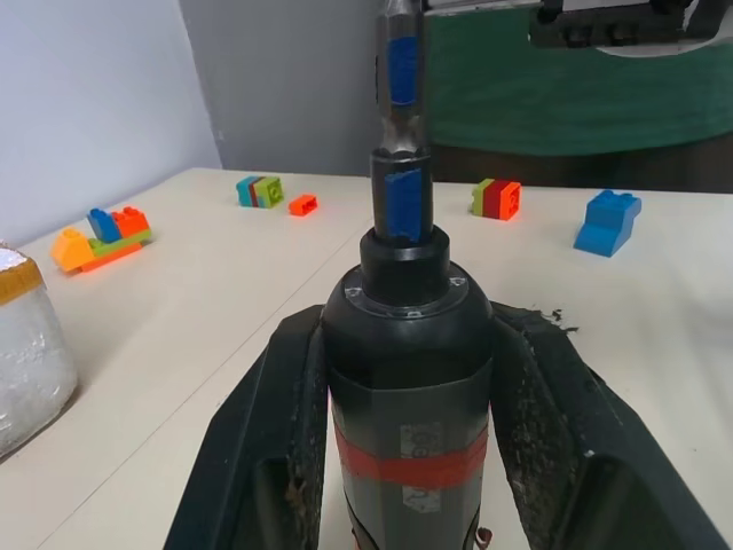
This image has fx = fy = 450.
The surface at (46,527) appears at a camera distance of 21.9 centimetres.
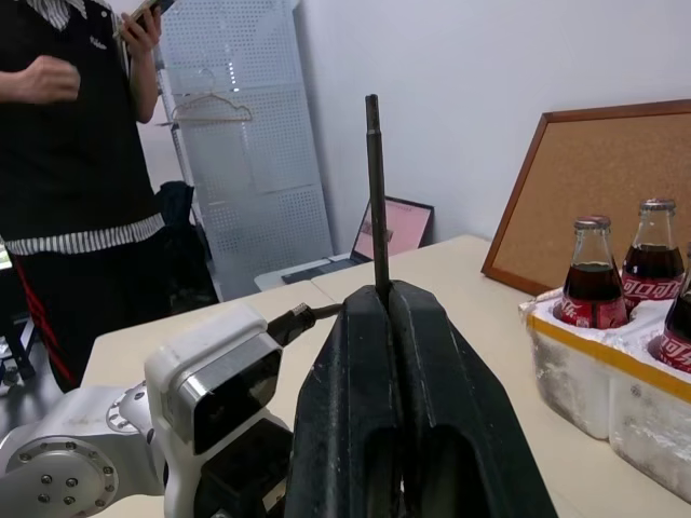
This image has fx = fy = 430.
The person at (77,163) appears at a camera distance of 88.0 centimetres.
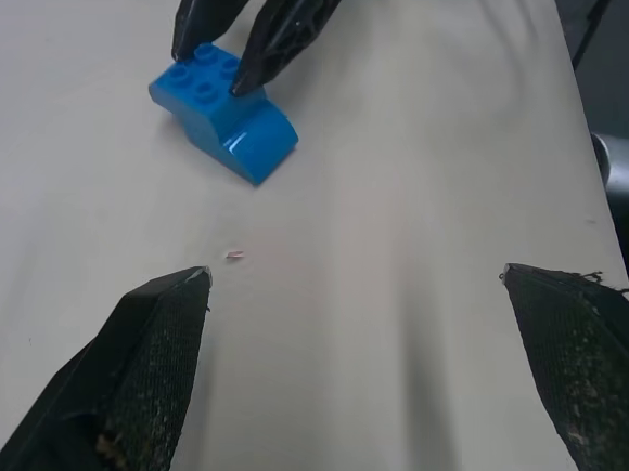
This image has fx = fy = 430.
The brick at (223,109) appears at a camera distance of 16.9 centimetres.
